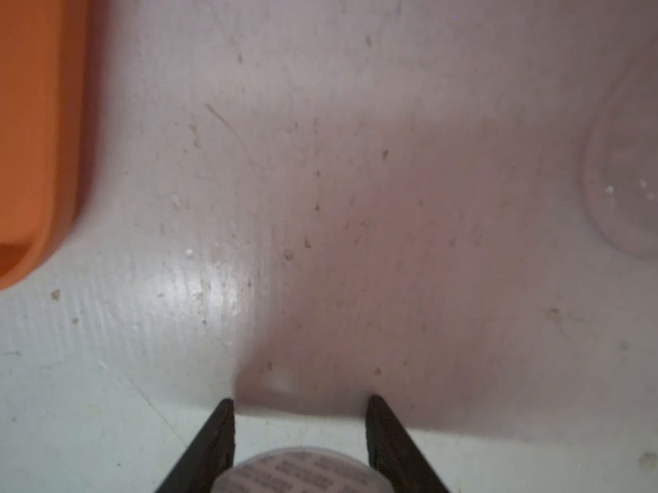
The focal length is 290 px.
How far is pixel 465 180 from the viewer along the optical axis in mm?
75

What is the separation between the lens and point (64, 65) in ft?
0.19

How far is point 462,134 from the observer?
72 millimetres

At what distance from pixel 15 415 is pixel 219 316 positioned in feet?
0.30

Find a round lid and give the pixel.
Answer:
[298, 478]

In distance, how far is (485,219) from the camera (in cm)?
7.8

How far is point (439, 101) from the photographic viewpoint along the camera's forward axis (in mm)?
70

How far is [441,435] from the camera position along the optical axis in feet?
0.33

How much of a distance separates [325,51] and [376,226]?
1.58 inches

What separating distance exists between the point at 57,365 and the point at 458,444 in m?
0.14

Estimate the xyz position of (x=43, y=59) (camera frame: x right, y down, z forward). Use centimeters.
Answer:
(-6.4, -3.9, 6.0)

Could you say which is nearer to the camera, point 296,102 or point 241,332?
point 296,102

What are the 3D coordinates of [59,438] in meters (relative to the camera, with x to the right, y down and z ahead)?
(-0.103, 0.069, 0.102)

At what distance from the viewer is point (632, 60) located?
0.223ft

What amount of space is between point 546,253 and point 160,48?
106 mm

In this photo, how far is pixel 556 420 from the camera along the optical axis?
9.8 cm

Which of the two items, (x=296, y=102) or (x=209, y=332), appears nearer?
(x=296, y=102)
